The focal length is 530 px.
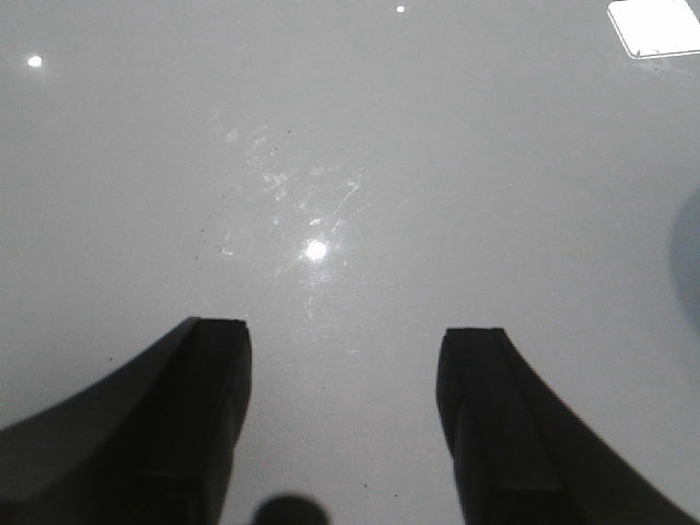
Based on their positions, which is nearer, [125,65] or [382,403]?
[382,403]

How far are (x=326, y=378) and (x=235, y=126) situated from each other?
8.07 inches

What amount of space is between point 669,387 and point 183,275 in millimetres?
283

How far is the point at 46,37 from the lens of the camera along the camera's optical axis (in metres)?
0.470

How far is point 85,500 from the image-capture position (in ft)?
0.218

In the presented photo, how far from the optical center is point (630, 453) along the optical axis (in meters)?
0.269

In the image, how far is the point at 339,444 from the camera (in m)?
0.280

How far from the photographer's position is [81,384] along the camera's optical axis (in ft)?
1.002

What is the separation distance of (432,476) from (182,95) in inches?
12.82

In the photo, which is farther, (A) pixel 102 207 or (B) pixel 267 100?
(B) pixel 267 100

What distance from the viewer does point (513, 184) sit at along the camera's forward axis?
35.8 centimetres

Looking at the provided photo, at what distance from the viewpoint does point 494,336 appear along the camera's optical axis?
10.9 centimetres

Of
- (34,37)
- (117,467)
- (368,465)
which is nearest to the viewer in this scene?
(117,467)

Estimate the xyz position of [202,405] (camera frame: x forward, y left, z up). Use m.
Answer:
(0.088, 0.024, -0.027)

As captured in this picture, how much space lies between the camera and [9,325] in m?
0.327

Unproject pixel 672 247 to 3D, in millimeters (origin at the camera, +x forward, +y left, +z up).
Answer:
(326, -193, -6)

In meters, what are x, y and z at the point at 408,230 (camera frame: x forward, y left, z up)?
(0.344, -0.037, 0.005)

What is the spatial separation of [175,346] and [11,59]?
0.471 metres

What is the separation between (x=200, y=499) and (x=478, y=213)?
0.965ft

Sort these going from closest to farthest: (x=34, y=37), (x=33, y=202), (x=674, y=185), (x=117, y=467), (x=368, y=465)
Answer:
1. (x=117, y=467)
2. (x=368, y=465)
3. (x=674, y=185)
4. (x=33, y=202)
5. (x=34, y=37)

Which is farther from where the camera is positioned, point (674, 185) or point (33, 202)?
point (33, 202)

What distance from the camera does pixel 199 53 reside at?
0.447 m

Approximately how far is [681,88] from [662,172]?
0.274 feet
